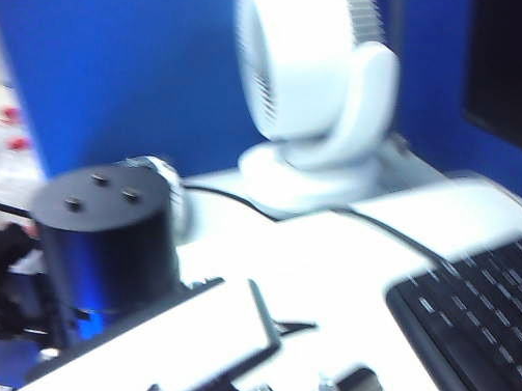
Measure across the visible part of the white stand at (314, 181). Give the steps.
Actual size ≈ 20.2 cm
Edges: (241, 172), (376, 190)
Size in the image = √((376 - 241)² + (190 - 172)²) = 136 px
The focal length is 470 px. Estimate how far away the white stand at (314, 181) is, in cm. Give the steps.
Distance from the camera = focal length · actual size / size in the image = 470 · 20.2 / 136 = 69.8 cm
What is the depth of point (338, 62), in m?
0.554
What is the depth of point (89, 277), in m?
0.201
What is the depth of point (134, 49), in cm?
69.1
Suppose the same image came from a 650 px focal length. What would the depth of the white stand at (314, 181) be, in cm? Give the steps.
Distance from the camera = focal length · actual size / size in the image = 650 · 20.2 / 136 = 96.5 cm
